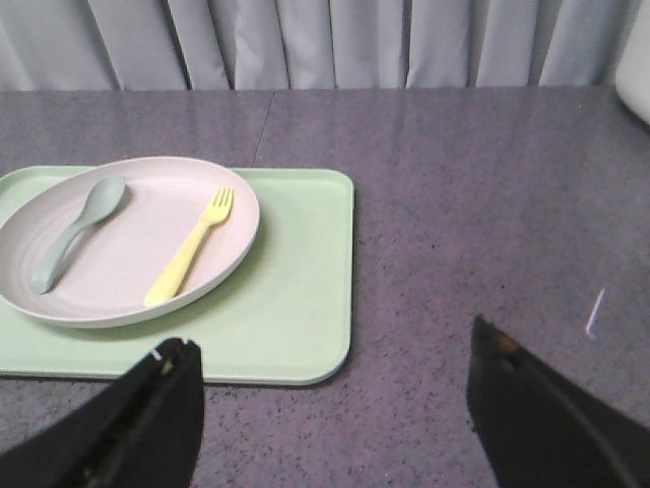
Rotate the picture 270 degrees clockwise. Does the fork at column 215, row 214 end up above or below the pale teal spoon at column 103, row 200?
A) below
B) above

B)

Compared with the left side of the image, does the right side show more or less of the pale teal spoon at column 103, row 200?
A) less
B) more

A)

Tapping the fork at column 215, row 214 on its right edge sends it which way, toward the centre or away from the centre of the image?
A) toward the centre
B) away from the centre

B)

